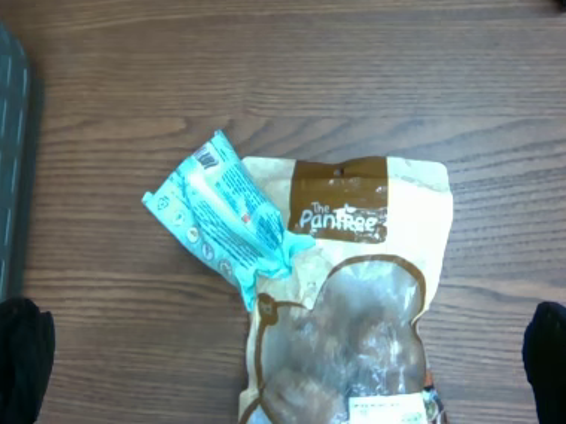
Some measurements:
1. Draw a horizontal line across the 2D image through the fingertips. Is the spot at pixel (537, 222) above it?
yes
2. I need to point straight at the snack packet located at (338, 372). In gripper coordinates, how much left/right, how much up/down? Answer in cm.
right: 4.1 cm, then down: 18.7 cm
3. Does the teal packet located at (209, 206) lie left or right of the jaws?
left
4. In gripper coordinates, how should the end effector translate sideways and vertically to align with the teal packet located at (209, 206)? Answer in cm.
left: 4.5 cm, then down: 10.5 cm
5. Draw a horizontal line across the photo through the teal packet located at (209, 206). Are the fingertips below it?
yes
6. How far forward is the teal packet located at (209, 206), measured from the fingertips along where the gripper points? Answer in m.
about 0.215 m
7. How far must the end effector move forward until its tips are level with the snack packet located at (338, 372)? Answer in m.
about 0.146 m
